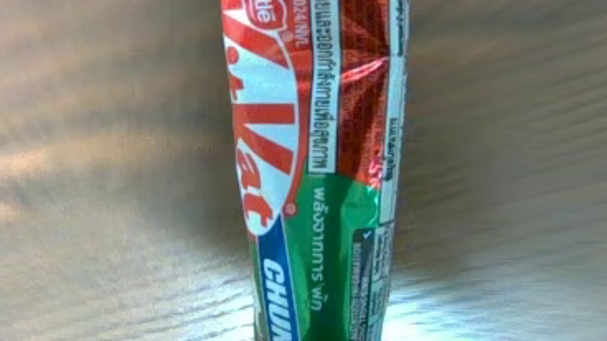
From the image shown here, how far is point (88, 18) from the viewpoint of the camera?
0.145 metres

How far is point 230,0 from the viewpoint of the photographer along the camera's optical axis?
7.8 cm

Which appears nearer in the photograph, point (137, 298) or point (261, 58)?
point (261, 58)

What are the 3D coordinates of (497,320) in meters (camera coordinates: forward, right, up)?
(0.137, 0.050, -0.039)

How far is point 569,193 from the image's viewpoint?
13.2 cm

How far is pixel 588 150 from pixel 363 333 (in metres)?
0.087

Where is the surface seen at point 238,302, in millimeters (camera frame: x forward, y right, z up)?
(147, -18, -36)

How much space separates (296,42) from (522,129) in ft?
0.267

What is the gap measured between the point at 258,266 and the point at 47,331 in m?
0.108

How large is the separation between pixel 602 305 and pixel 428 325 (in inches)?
1.74

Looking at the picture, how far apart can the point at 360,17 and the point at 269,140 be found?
0.068ft

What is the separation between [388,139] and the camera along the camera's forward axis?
0.074 m

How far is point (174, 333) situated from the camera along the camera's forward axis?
15.0 centimetres

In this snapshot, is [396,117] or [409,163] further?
[409,163]

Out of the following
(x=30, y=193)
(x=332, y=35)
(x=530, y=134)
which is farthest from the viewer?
(x=30, y=193)

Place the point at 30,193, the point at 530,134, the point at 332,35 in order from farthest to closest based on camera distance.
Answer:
the point at 30,193 → the point at 530,134 → the point at 332,35

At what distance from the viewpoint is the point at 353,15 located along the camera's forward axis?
71 millimetres

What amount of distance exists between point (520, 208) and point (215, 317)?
86 millimetres

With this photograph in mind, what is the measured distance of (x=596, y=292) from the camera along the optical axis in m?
0.133

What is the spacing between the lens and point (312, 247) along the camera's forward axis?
74 mm

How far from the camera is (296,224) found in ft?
0.244

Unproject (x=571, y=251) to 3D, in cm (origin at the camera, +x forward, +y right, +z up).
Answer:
(13.3, 6.8, -2.0)
